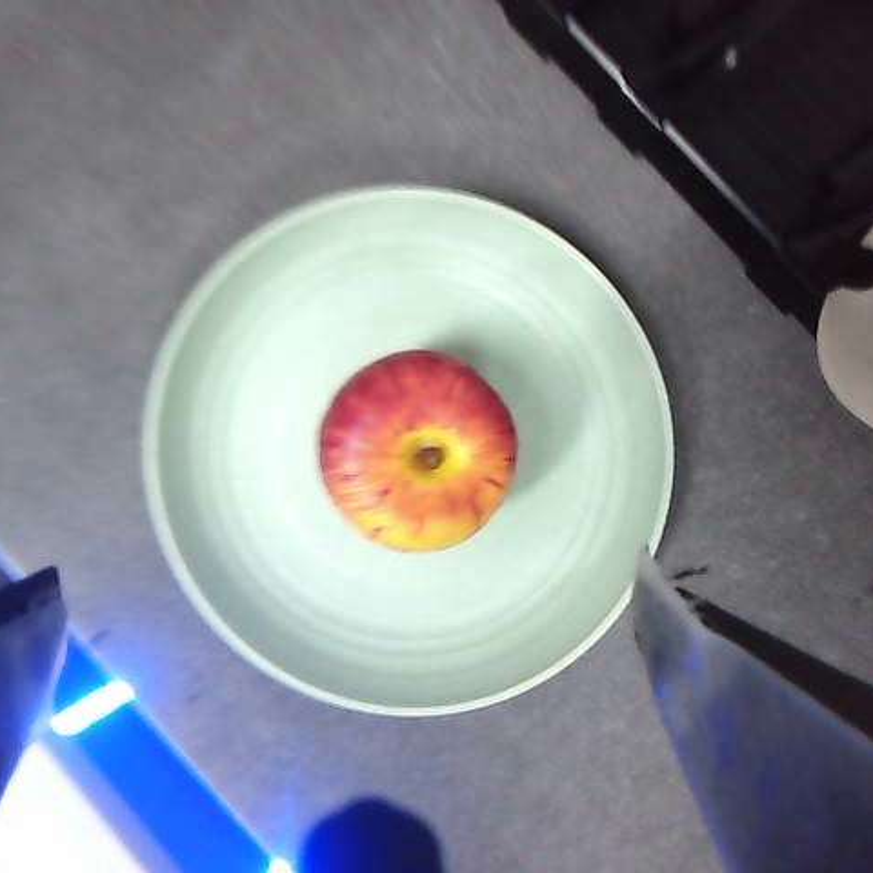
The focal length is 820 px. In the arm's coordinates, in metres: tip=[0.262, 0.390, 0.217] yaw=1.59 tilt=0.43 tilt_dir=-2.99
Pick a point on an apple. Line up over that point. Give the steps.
Apple: at (417, 450)
Where the gripper would land: (378, 535)
Error right in the picture: about 0.013 m
Error up in the picture: about 0.028 m
Picture right, in the arm's axes = (cos(yaw), sin(yaw)) = (cos(1.59), sin(1.59)) = (-0.019, 1.000)
Picture up, in the arm's axes = (-sin(yaw), cos(yaw)) = (-1.000, -0.019)
Move = error right * picture right + error up * picture up = 0.013 * (-0.019, 1.000) + 0.028 * (-1.000, -0.019) = (-0.028, 0.012) m
Goal = tip + move = (0.262, 0.390) + (-0.028, 0.012) = (0.234, 0.402) m
Length of the move = sqrt((-0.028)^2 + 0.012^2) = 0.030 m
Lined up to begin with (within 0.02 m)? 0.030 >= 0.02, so no
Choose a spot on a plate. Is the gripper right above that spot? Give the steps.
Plate: at (255, 364)
Where the gripper would land: (378, 535)
Error right in the picture: about -0.052 m
Error up in the picture: about 0.063 m
Picture right, in the arm's axes = (cos(yaw), sin(yaw)) = (cos(1.59), sin(1.59)) = (-0.019, 1.000)
Picture up, in the arm's axes = (-sin(yaw), cos(yaw)) = (-1.000, -0.019)
Move = error right * picture right + error up * picture up = -0.052 * (-0.019, 1.000) + 0.063 * (-1.000, -0.019) = (-0.062, -0.053) m
Goal = tip + move = (0.262, 0.390) + (-0.062, -0.053) = (0.200, 0.337) m
Length of the move = sqrt((-0.062)^2 + (-0.053)^2) = 0.082 m
Lined up (within 0.02 m)? 0.082 >= 0.02, so no
